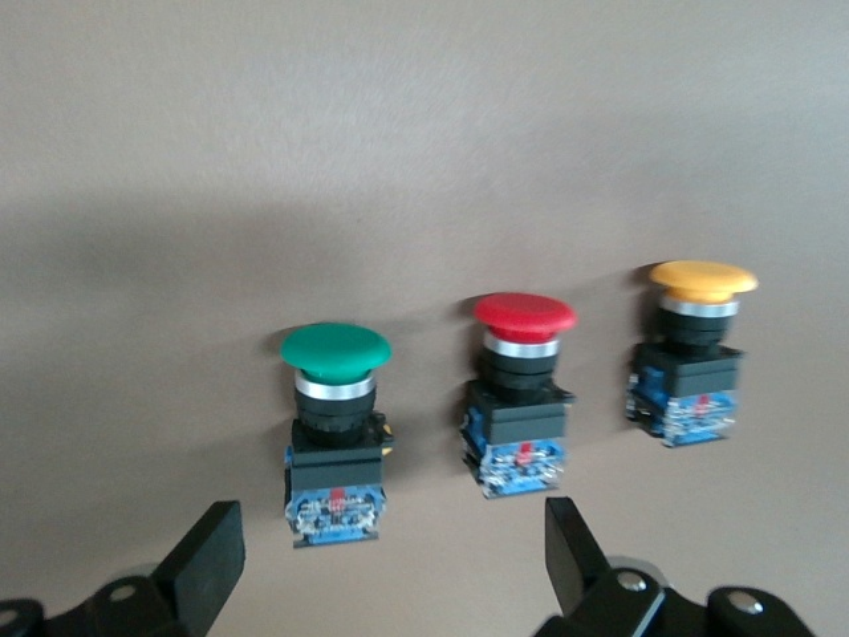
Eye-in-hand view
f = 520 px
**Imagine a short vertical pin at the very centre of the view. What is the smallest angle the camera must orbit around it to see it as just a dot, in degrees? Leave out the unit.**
21

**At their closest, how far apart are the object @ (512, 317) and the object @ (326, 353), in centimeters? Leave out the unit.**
3.5

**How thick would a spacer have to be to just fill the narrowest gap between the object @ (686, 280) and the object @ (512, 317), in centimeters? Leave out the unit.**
4.9

